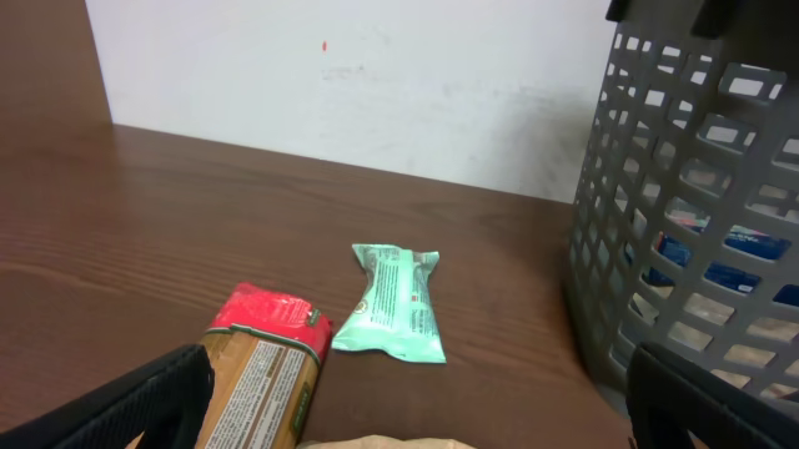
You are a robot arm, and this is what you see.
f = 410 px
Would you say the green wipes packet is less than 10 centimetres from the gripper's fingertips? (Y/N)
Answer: N
